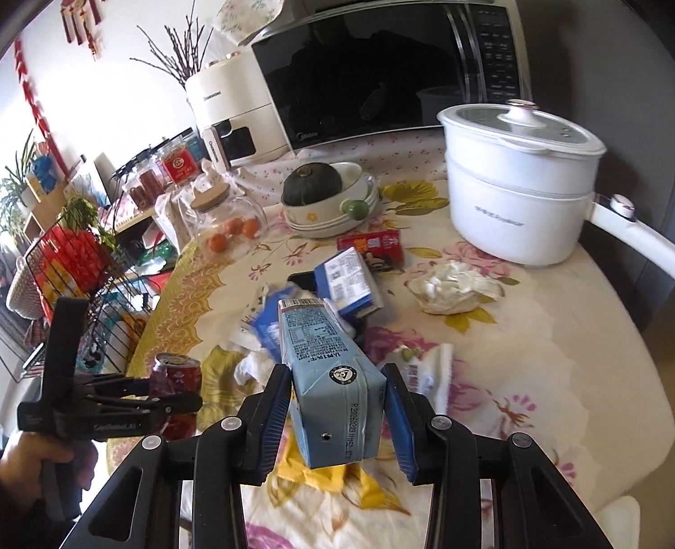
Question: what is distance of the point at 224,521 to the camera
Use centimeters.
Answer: 3.7

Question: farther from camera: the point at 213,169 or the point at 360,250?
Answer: point at 213,169

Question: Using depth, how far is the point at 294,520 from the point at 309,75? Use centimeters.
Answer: 60.0

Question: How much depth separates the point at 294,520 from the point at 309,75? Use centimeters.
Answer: 20.9

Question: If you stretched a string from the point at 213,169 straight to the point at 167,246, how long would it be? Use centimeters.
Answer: 31.7

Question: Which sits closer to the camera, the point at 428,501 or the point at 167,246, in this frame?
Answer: point at 428,501

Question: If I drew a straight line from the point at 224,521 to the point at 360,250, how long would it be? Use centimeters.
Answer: 32.5

